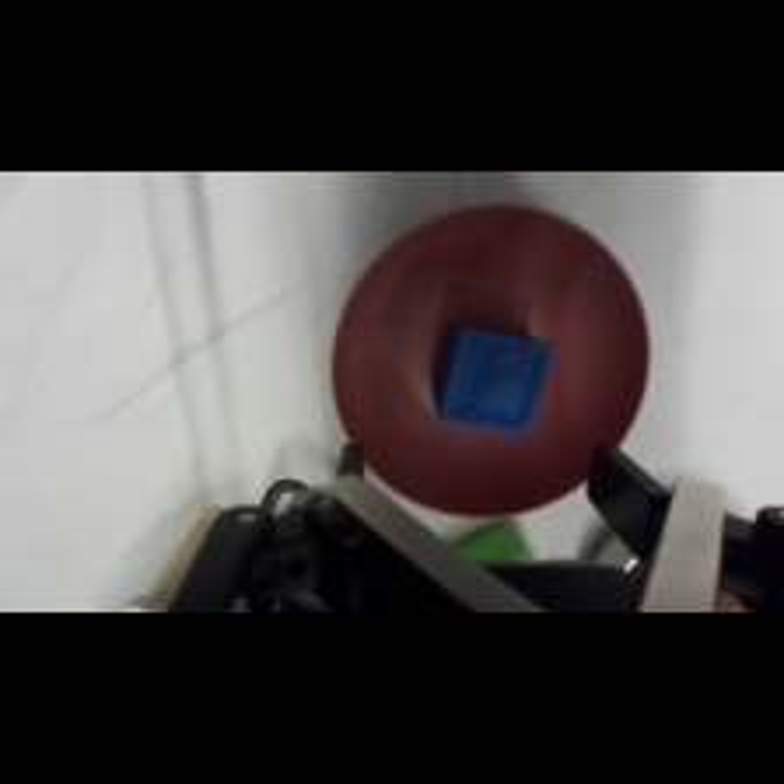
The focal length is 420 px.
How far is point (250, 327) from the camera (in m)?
0.289
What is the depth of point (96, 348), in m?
0.292
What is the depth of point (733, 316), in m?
0.286
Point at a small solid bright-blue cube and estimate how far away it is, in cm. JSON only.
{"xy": [491, 379], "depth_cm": 25.5}
